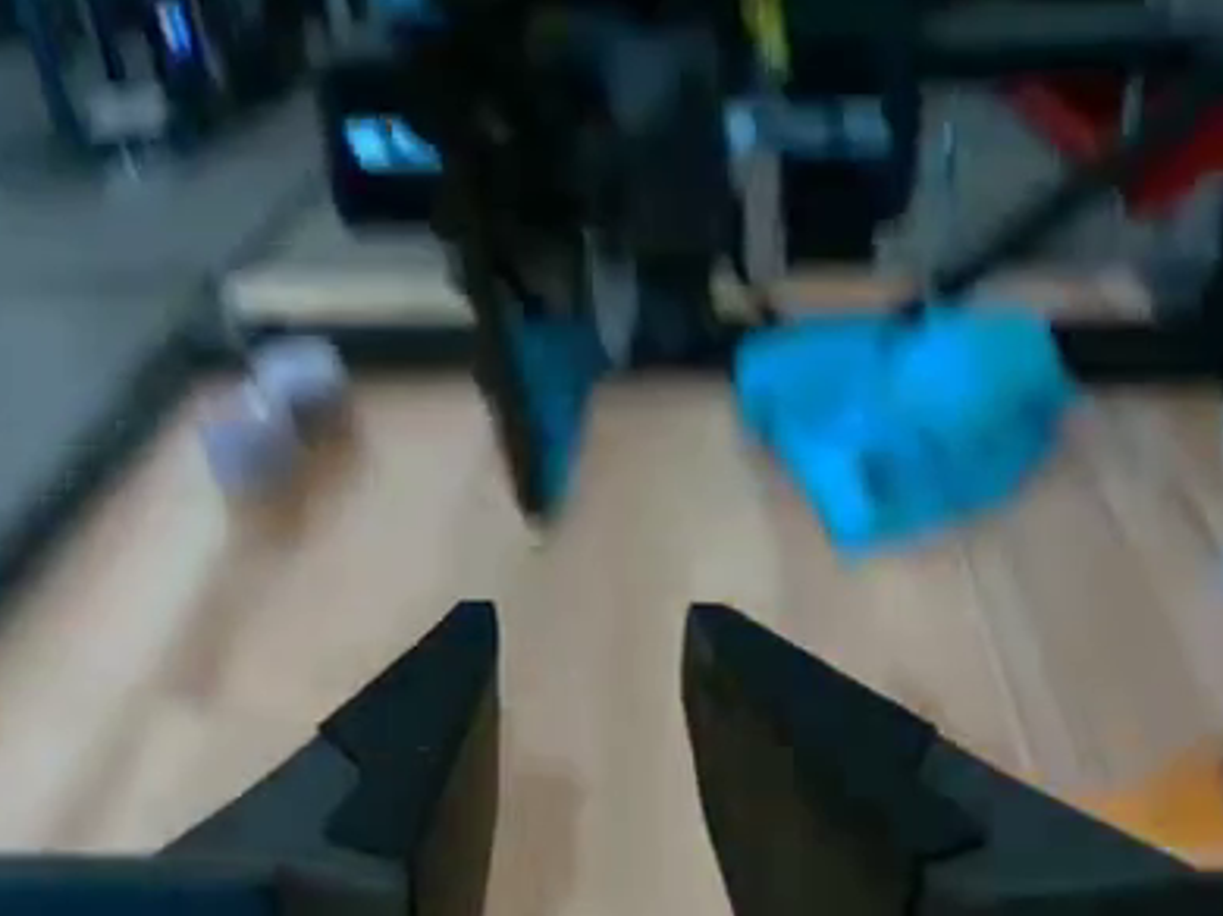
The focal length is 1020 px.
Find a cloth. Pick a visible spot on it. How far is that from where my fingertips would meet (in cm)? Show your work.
Where the fingertips would meet: at (595, 644), depth ≈ 11.0 cm
Cloth: at (907, 415), depth ≈ 60.2 cm
Forward = object depth - fingertip depth = 60.2 - 11.0 = 49.2 cm
Right of the fingertips ≈ 23.2 cm
Down from the fingertips ≈ -5.0 cm
Distance = √(forward² + right² + down²) = √(49.2² + 23.2² + (-5.0)²) = 54.6 cm
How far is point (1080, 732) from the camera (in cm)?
44.8
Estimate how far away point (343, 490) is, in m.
0.66
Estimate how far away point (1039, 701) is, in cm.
46.5
